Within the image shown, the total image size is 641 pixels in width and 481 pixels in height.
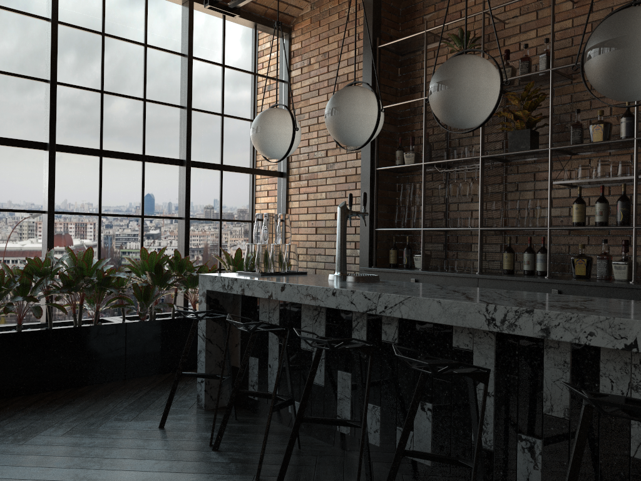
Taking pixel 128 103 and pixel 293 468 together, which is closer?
pixel 293 468

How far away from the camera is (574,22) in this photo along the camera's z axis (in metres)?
4.23

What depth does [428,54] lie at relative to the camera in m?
5.25

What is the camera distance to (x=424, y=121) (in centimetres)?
482

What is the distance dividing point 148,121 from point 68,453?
3.16m

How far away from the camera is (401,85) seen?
5488 millimetres

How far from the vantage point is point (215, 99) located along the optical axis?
221 inches

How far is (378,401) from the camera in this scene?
2806mm

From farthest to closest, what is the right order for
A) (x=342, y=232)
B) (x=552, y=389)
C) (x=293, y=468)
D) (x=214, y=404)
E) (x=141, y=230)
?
(x=141, y=230) → (x=214, y=404) → (x=342, y=232) → (x=293, y=468) → (x=552, y=389)

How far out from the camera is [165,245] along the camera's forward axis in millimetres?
5271

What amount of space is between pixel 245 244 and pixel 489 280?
2.69 meters

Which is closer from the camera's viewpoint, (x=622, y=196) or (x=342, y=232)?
(x=342, y=232)

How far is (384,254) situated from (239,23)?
2.85 meters

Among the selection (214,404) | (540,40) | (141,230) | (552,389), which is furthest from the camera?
(141,230)

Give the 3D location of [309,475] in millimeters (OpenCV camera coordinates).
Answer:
(-53, 1133, 2682)

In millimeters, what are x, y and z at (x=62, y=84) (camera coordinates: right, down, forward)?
(-2153, -1297, 4628)

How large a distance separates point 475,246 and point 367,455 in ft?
8.77

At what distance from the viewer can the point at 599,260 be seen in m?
3.84

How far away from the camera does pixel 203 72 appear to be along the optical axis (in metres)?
5.53

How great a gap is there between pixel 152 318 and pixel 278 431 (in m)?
1.93

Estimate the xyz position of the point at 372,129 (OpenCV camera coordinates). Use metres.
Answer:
(0.29, -0.61, 3.06)

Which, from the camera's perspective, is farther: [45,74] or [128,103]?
[128,103]

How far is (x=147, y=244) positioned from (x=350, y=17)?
294cm
